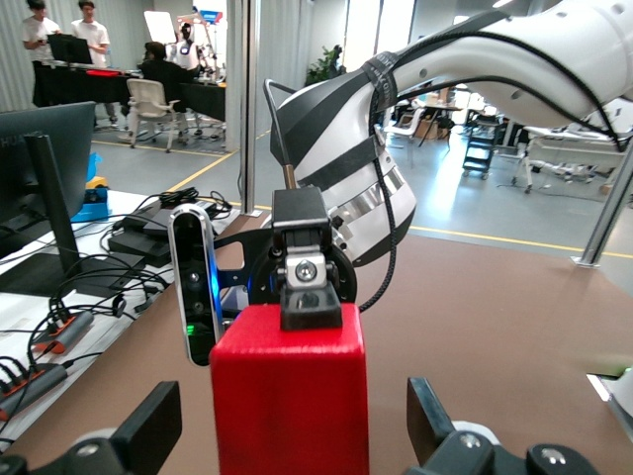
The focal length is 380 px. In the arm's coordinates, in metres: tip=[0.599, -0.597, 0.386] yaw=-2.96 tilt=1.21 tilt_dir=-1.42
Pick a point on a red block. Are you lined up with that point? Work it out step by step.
Red block: pixel (290, 391)
Going straight down, the gripper lands at: (295, 386)
Offset right in the picture ≈ -0.002 m
Offset up in the picture ≈ -0.019 m
Picture right, in the arm's axes = (cos(yaw), sin(yaw)) = (cos(-2.96), sin(-2.96)) = (-0.984, -0.181)
Picture up, in the arm's axes = (-sin(yaw), cos(yaw)) = (0.181, -0.984)
Move = offset right × picture right + offset up × picture up = -0.002 × (-0.984, -0.181) + (-0.019) × (0.181, -0.984) = (-0.001, 0.019) m
Goal = tip + move = (0.599, -0.597) + (-0.001, 0.019) = (0.598, -0.578) m
Length of the move = √((-0.001)² + 0.019²) = 0.019 m
Lined up (within 0.02 m)? 0.019 < 0.02, so yes
